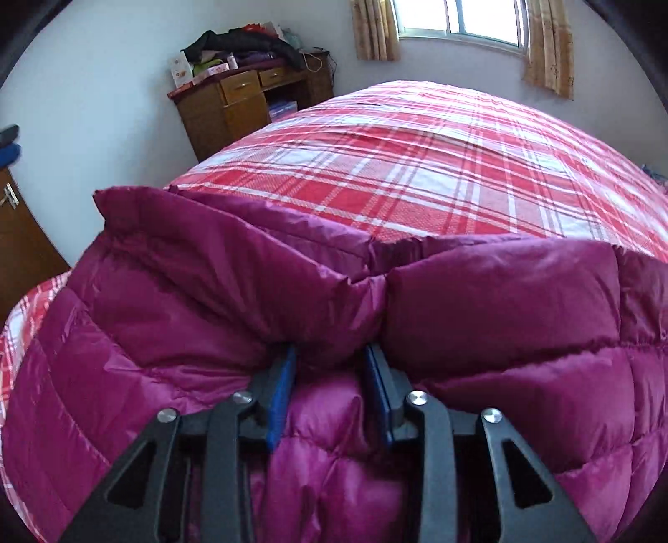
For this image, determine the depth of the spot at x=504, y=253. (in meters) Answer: 0.095 meters
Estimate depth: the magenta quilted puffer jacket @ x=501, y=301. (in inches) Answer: 3.5 inches
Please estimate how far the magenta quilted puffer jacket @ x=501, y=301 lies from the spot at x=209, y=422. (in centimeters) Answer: 11.7 centimeters
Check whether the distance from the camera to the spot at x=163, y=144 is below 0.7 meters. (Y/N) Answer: N
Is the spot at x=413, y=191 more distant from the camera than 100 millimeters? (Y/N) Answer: Y
